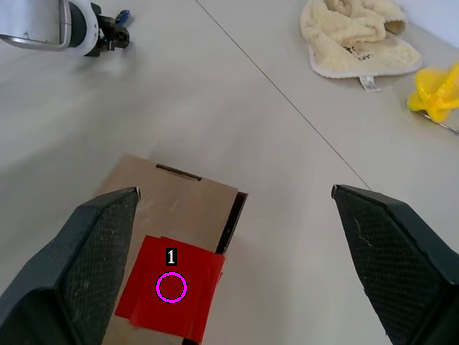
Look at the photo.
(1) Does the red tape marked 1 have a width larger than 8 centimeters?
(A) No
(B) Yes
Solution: A
